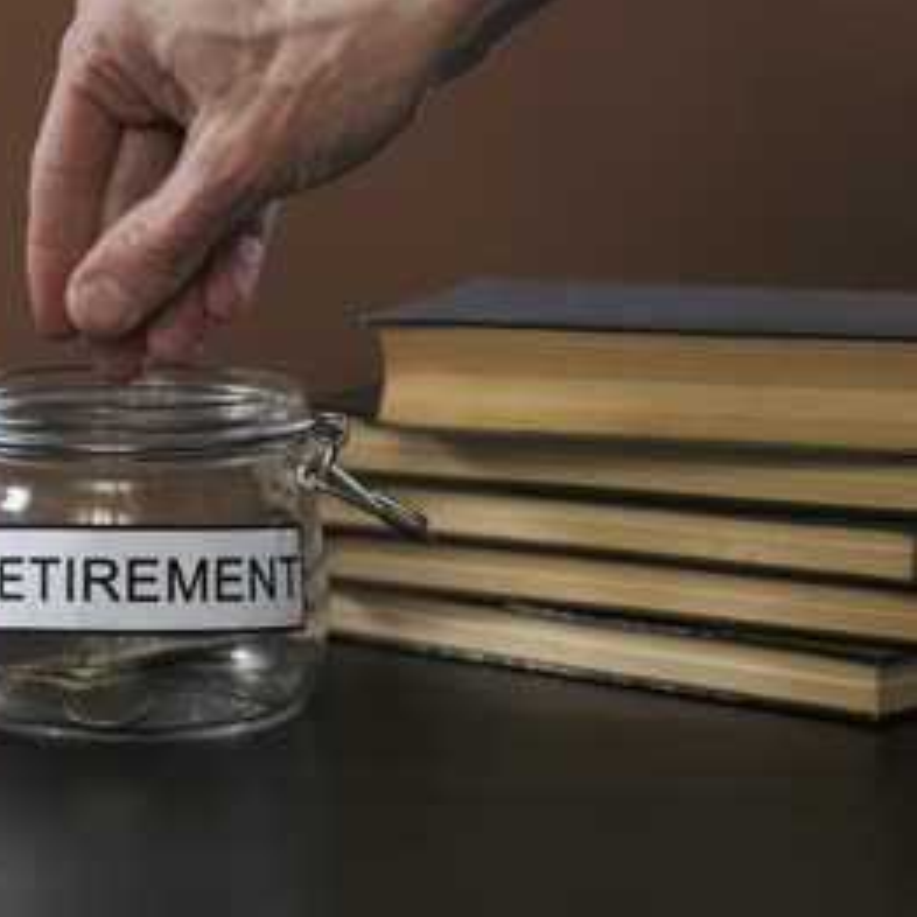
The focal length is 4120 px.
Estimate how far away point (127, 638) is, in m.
1.03
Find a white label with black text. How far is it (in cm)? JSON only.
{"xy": [134, 579], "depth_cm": 100.2}
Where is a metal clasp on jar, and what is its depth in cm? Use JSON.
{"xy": [348, 484], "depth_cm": 106.4}
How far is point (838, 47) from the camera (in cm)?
133.8
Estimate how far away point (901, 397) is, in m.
1.03
